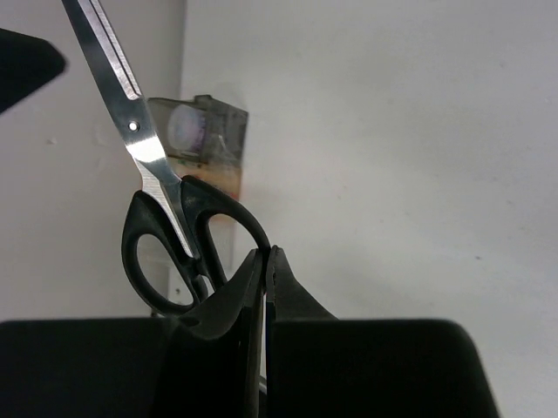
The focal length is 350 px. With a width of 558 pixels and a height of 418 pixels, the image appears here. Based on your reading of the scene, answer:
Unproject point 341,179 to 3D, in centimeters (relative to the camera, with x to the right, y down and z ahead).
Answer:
(6.2, -3.2, 35.2)

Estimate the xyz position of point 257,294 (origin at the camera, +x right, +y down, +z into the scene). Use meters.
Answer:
(-0.006, 0.023, 0.095)

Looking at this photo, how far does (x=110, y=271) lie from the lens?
56.4cm

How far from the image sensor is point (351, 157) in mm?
343

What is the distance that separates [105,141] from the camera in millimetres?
525

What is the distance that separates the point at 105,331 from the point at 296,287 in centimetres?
6.8

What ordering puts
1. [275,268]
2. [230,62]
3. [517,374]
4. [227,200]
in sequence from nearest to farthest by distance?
[275,268], [227,200], [517,374], [230,62]

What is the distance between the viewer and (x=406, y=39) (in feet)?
0.989

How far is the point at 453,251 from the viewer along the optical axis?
27.9 centimetres

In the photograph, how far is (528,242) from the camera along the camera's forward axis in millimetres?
245

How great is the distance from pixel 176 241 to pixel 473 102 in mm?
250

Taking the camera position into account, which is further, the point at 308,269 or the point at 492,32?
the point at 308,269

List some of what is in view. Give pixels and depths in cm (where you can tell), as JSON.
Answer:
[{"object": "grey translucent box", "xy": [208, 130], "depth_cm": 40.4}, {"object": "round pale purplish roll", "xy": [186, 128], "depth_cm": 44.7}, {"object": "scissors", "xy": [161, 245]}]

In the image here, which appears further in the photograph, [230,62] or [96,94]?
[96,94]

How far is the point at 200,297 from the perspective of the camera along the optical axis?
0.500 ft

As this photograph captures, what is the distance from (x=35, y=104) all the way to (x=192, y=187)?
17.93 inches

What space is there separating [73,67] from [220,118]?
246 mm

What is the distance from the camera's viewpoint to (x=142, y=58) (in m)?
0.538
